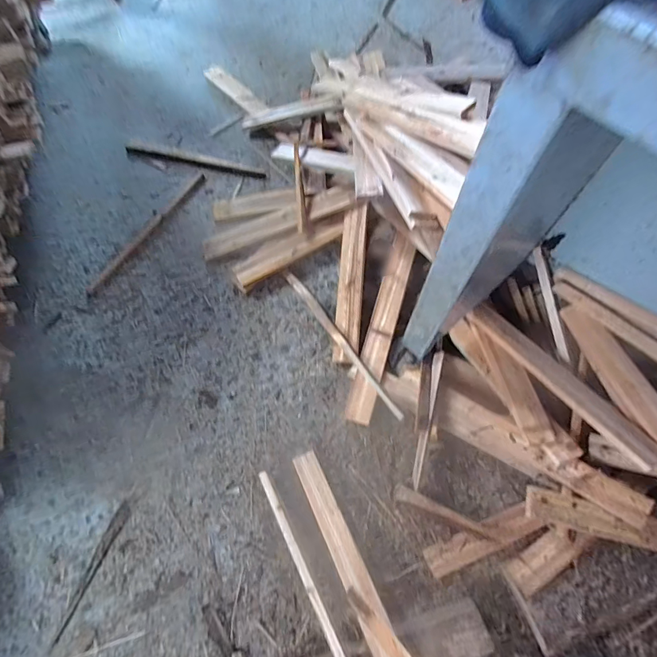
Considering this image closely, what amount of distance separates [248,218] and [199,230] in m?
0.16

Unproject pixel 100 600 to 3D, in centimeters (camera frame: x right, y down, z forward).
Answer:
(-47.2, 56.2, 79.6)

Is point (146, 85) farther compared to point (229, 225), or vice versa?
point (146, 85)

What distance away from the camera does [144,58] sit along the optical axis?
1.38 metres

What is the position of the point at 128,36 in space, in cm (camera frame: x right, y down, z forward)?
(-73.7, -107.7, 142.0)

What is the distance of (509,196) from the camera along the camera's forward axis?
38.3cm

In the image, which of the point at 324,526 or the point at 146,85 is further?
the point at 146,85

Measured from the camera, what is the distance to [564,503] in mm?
673

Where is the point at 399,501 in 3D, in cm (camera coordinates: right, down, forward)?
(15.2, 36.9, 82.2)

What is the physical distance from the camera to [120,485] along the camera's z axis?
0.89 meters

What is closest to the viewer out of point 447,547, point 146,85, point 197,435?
point 447,547

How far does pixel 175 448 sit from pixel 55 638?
0.41 meters

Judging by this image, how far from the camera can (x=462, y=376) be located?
2.944 ft

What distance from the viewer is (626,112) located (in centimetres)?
26.0

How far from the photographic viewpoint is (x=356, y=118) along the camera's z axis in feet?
3.15

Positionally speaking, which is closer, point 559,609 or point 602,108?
point 602,108

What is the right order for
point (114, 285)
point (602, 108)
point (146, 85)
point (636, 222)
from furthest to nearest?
point (146, 85), point (114, 285), point (636, 222), point (602, 108)

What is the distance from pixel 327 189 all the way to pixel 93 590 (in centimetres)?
107.5

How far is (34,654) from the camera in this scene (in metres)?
0.76

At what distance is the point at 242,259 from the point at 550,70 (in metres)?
0.87

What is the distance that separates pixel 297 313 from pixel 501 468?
0.60 m

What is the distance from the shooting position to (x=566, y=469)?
0.70 m

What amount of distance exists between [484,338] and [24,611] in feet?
3.68
